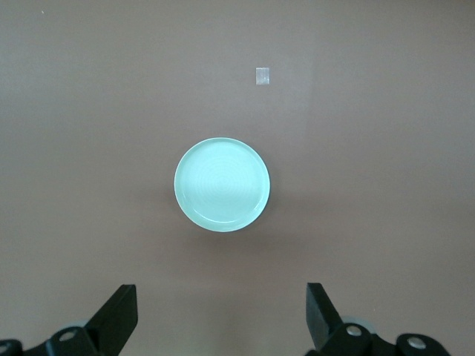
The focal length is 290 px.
How far are the gripper fingertips from the pale green plate seen at x=222, y=184? Tell me briefly. Answer: The separation between the fingertips and the pale green plate seen at x=222, y=184 measures 407mm.
